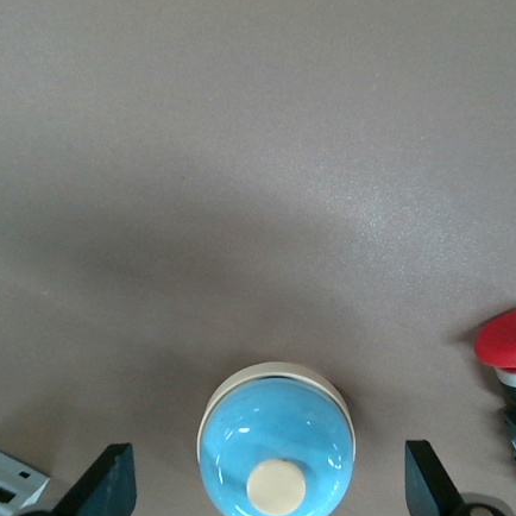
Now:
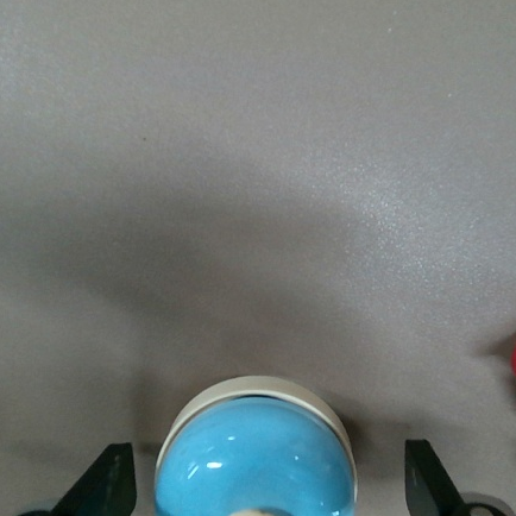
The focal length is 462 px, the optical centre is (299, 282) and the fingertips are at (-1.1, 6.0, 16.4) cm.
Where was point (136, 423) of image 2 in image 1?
[181, 400]
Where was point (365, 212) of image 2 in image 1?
[358, 231]
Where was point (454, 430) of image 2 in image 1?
[433, 403]
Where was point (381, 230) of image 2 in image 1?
[370, 245]
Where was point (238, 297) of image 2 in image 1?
[258, 299]
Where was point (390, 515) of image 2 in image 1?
[382, 471]
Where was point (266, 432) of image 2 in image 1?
[283, 404]
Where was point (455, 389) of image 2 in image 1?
[433, 369]
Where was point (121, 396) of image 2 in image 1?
[169, 379]
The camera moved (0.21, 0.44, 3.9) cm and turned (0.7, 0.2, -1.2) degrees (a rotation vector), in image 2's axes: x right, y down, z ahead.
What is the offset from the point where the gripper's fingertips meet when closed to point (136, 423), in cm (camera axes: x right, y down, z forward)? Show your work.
In image 1: (181, 400)
Lens distortion: small
Without the rotation = (181, 400) rotated by (-0.7, -0.2, 1.2) degrees = (176, 404)
Parallax in x = 176 − 136 = 40 px
Pixels from centre = 176 − 299 = -123 px
Depth = (focal length × move right − pixels from centre × move ahead) / parallax = (462 × 0.21 − (-123) × 3.9) / 40 = (97.02 − (-479.7)) / 40 = 576.72 / 40 = 14.4 cm
Right of the camera = (x − centre x) × depth / focal length = (136 − 299) × 14.4 / 462 = -5.1 cm
Down from the camera = (y − centre y) × depth / focal length = (423 − 282) × 14.4 / 462 = 4.4 cm
From the fingertips = (right, down, depth) − fingertips = (-5.1, 4.4, 14.4) − (-1.1, 6.0, 16.4) = (-4.0, -1.6, -2.0) cm
Would closing now pinch that exact spot? maybe
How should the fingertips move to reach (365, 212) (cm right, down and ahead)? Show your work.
In image 1: (358, 231)
Lens distortion: small
Without the rotation = (358, 231) rotated by (-0.7, -0.2, 1.2) degrees = (357, 238)
Parallax in y = 238 − 212 = 26 px
Pixels from centre = 238 − 282 = -44 px
Depth = (focal length × move down − pixels from centre × move ahead) / parallax = (462 × 0.44 − (-44) × 3.9) / 26 = (203.28 − (-171.6)) / 26 = 374.88 / 26 = 14.4 cm
Right of the camera = (x − centre x) × depth / focal length = (365 − 299) × 14.4 / 462 = 2.1 cm
Down from the camera = (y − centre y) × depth / focal length = (212 − 282) × 14.4 / 462 = -2.2 cm
From the fingertips = (right, down, depth) − fingertips = (2.1, -2.2, 14.4) − (-1.1, 6.0, 16.4) = (3.2, -8.2, -2.0) cm
Would closing now pinch that exact spot? no
